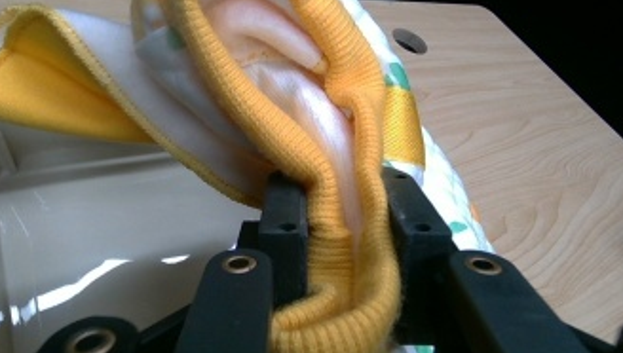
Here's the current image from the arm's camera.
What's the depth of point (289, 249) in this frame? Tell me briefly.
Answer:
Roughly 78 millimetres.
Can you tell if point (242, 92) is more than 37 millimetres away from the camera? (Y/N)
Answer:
Y
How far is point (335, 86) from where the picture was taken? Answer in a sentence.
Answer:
I'd say 106 millimetres.
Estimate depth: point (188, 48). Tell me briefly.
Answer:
Looks like 90 millimetres.
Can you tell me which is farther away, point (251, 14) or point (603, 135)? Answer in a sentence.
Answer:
Point (603, 135) is deeper.
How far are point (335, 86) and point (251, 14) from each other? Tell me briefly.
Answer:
Around 27 millimetres, point to point.
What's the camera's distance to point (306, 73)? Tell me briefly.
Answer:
About 107 millimetres.
